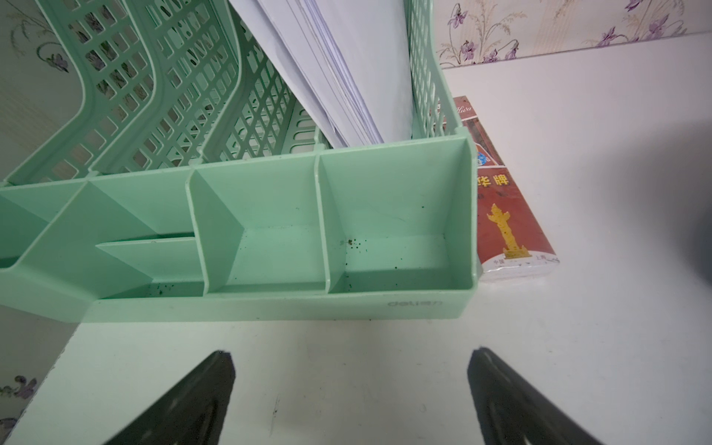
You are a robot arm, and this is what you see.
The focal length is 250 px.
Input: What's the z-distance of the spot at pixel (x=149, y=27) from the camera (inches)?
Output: Close to 8.8 in.
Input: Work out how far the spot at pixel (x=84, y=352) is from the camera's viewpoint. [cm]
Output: Close to 19.6 cm.
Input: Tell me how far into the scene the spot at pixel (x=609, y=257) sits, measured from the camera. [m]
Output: Roughly 0.172 m from the viewpoint.
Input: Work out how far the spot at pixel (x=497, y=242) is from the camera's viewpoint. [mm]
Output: It's about 174 mm away.
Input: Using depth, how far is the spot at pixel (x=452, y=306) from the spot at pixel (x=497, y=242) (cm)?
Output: Approximately 5.9 cm.
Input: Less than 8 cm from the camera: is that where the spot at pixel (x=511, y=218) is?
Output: nope
